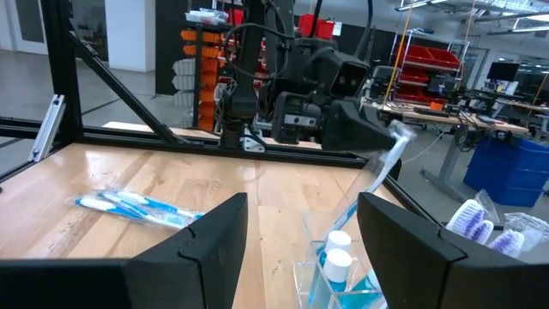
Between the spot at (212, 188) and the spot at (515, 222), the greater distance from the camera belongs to the spot at (212, 188).
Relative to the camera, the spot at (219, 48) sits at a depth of 2383 mm.
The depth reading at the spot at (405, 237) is 72 mm.
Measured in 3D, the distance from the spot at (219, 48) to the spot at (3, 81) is 3203 mm.
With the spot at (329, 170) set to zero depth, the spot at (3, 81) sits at 2836 mm.
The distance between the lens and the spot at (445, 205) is 2437 mm.
